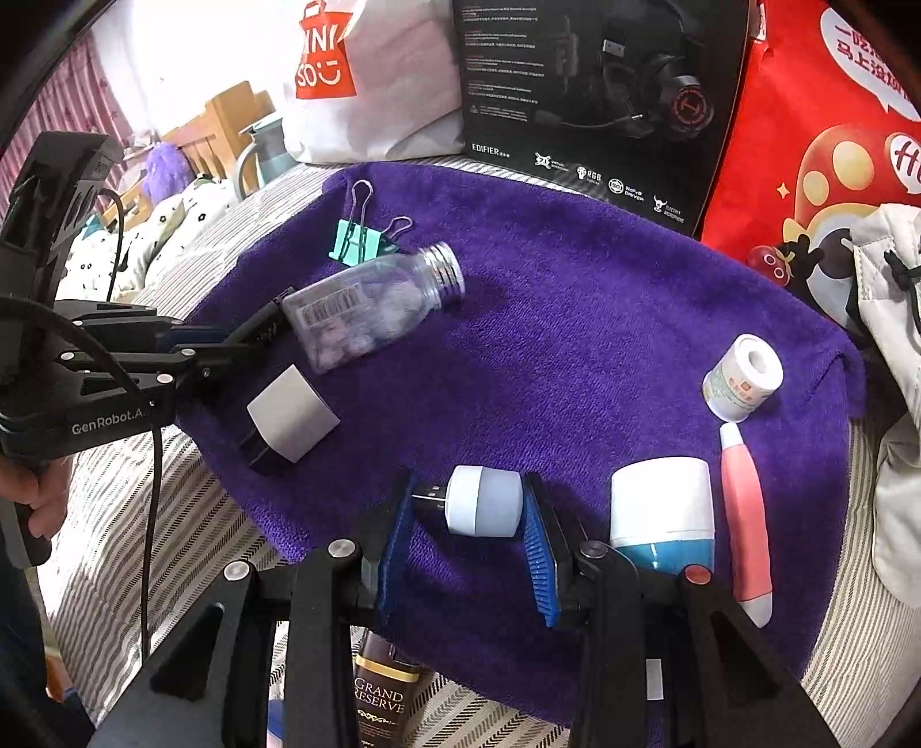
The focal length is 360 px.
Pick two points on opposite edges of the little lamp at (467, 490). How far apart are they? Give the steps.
True size ≈ 2.3 cm
Opposite edges: (466, 535), (469, 465)
Apparent size = √((469 − 466)² + (535 − 465)²) = 70 px
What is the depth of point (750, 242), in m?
0.15
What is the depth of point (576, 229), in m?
0.17
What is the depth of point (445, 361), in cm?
15.9
